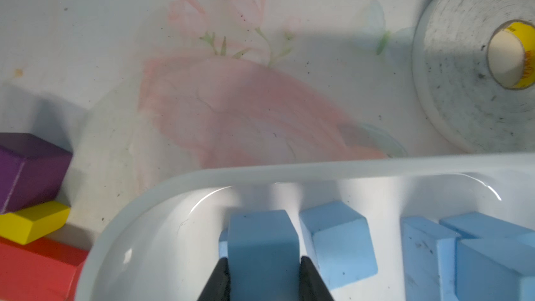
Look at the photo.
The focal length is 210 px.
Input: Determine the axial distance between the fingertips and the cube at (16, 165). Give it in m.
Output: 0.028
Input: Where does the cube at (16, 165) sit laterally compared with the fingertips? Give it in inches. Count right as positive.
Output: -4.9
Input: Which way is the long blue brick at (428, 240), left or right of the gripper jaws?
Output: right
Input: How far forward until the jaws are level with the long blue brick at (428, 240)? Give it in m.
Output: 0.018
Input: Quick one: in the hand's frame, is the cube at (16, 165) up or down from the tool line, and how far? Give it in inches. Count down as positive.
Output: -1.1
